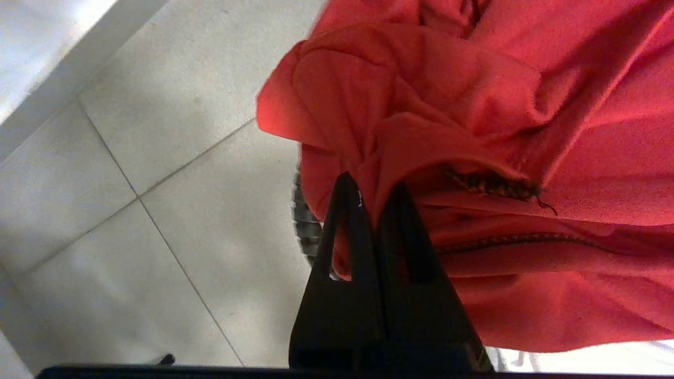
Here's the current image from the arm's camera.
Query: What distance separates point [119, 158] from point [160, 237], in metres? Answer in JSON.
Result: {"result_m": 0.192}
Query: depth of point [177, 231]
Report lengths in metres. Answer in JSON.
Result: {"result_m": 0.730}
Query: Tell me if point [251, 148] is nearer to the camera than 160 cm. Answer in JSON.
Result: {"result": true}
